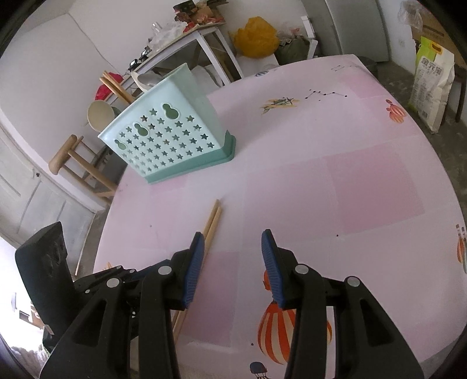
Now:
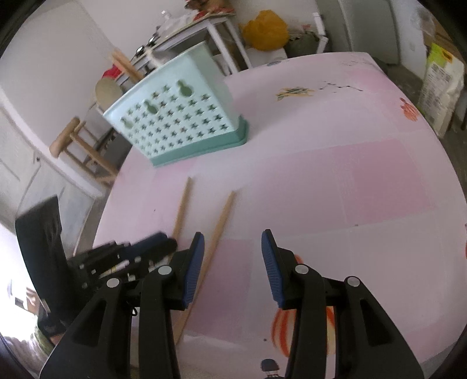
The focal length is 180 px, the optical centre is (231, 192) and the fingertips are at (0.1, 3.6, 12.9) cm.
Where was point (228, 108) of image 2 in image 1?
[213, 127]
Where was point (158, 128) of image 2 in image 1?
[150, 148]
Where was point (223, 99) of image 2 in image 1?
[208, 119]
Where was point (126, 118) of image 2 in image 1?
[119, 140]
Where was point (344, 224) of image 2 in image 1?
[333, 233]
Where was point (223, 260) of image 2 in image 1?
[213, 270]
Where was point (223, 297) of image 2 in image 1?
[213, 305]
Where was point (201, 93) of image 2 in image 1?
[186, 114]
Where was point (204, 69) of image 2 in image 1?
[187, 92]
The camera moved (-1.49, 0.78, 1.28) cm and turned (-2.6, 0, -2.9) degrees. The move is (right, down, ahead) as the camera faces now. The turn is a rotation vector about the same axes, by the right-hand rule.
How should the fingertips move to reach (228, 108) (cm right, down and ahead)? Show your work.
In image 1: (213, 127)
Lens distortion: small
Corrected for the turn = (213, 127) rotated by (2.6, 0, 2.9) degrees = (216, 117)
Shift in x = 216 - 228 = -12 px
Pixels from centre = 216 - 231 = -15 px
Depth = (focal length * move right - pixels from centre * move ahead) / shift = (180 * (-1.49) - (-15) * 1.28) / (-12) = (-268.2 - (-19.2)) / (-12) = -249 / (-12) = 20.8 cm
Right of the camera ≈ -0.3 cm
Down from the camera ≈ -10.6 cm
From the fingertips = (right, down, depth) - fingertips = (-0.3, -10.6, 20.8) - (0.1, 3.6, 12.9) = (-0.4, -14.2, 7.9) cm
Between the fingers? no
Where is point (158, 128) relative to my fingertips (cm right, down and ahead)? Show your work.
In image 1: (150, 148)
Lens distortion: too large to triangulate
Estimated depth ≈ 23.2 cm
Right of the camera ≈ -10.4 cm
Down from the camera ≈ -9.3 cm
From the fingertips = (right, down, depth) - fingertips = (-10.4, -9.3, 23.2) - (0.1, 3.6, 12.9) = (-10.5, -12.9, 10.3) cm
Between the fingers? no
